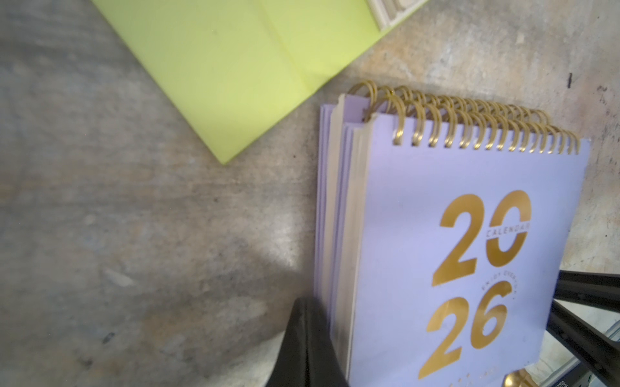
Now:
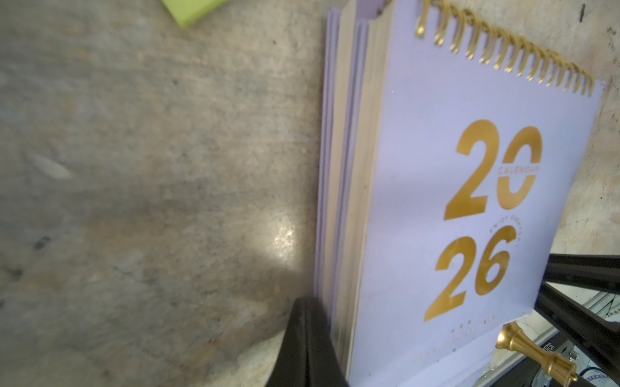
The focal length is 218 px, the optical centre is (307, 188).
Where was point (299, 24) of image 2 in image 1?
[314, 139]
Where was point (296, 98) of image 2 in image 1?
[311, 196]
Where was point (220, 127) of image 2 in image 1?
[249, 229]
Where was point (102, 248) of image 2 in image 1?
[153, 336]
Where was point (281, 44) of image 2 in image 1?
[300, 156]
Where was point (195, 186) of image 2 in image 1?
[228, 277]
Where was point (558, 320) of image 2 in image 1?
moved
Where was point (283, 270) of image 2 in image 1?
hidden
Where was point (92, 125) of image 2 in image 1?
[151, 242]
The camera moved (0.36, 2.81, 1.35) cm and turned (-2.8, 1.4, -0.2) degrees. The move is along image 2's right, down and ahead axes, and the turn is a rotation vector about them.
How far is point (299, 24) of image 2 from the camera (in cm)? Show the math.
Match in image 1: (314, 139)
Lens distortion: small, but non-square pixels can throw off triangulation
Estimated depth: about 7.1 cm
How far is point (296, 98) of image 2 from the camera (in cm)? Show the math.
Match in image 1: (311, 196)
Lens distortion: small
Corrected for the turn = (311, 196) rotated by (2.8, -1.4, 0.2) degrees = (306, 185)
Parallax in y = 185 - 98 = 87 px
Pixels from centre = 185 - 188 = -3 px
Depth = (focal length * move down - pixels from centre * move ahead) / parallax = (218 * 2.81 - (-3) * 1.35) / 87 = (612.58 - (-4.05)) / 87 = 616.63 / 87 = 7.1 cm
